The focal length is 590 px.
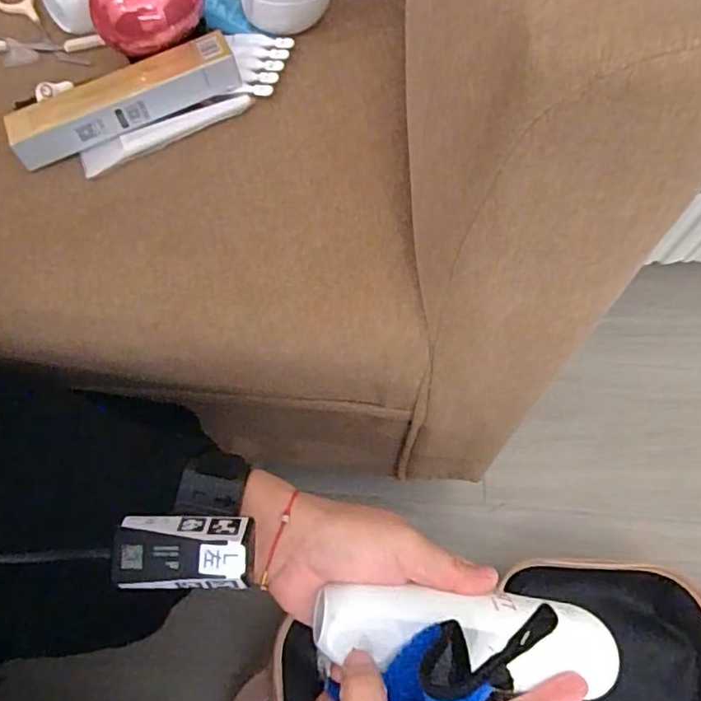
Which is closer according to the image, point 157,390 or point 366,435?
point 157,390

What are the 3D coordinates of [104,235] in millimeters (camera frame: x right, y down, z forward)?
(-155, -72, 362)

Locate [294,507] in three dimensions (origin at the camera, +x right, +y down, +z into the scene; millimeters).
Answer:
(-31, 86, 322)

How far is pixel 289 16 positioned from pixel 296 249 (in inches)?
7.15

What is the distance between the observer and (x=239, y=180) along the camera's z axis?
0.373 meters

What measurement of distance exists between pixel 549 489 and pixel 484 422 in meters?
0.329

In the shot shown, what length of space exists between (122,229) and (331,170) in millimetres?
137

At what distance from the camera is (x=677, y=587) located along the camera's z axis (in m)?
0.630

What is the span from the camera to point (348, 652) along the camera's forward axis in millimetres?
307

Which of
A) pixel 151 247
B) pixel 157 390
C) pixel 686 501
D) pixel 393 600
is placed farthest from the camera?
pixel 686 501

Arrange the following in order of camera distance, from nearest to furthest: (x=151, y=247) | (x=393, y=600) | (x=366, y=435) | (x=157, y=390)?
(x=393, y=600), (x=151, y=247), (x=157, y=390), (x=366, y=435)

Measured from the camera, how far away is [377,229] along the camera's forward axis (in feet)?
1.183

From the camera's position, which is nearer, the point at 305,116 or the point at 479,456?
the point at 305,116

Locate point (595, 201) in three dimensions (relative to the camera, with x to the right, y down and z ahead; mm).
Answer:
(97, -59, 240)

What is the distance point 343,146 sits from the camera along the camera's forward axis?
386 millimetres

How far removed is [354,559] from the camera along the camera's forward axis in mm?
314

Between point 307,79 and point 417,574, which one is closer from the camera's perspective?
point 417,574

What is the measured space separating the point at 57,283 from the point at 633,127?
316mm

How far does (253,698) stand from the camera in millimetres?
578

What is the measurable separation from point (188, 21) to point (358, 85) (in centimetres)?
12.2

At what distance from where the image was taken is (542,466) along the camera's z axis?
73.7 cm

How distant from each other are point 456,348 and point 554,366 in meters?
0.067

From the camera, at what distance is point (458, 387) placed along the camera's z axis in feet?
1.279
